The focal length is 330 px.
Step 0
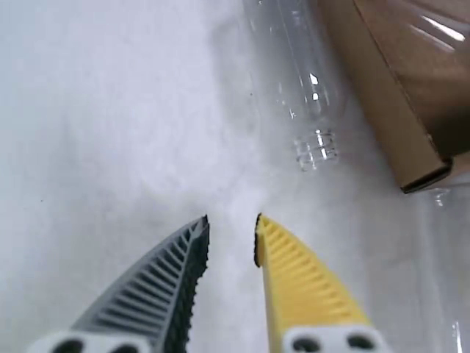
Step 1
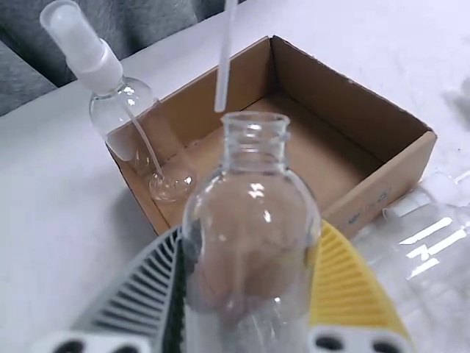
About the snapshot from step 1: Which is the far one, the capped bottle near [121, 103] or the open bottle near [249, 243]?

The capped bottle

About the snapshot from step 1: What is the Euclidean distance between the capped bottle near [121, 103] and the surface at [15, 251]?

About 7.8 inches

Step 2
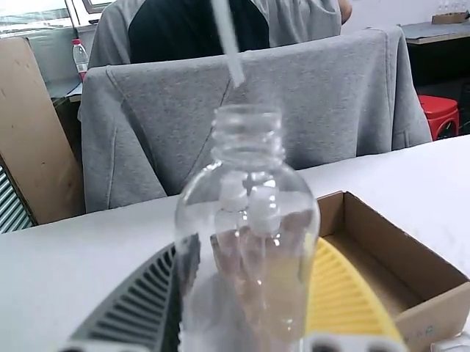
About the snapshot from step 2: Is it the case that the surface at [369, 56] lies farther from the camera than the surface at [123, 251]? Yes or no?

Yes

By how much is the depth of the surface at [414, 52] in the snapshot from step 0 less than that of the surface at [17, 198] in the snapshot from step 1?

5.9 inches

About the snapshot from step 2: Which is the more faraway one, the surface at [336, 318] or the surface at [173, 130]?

The surface at [173, 130]

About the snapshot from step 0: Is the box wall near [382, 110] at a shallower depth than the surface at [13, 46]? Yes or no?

Yes

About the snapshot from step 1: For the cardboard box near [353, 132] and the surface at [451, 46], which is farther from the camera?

The surface at [451, 46]

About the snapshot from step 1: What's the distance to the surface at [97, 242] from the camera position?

About 10.7 inches

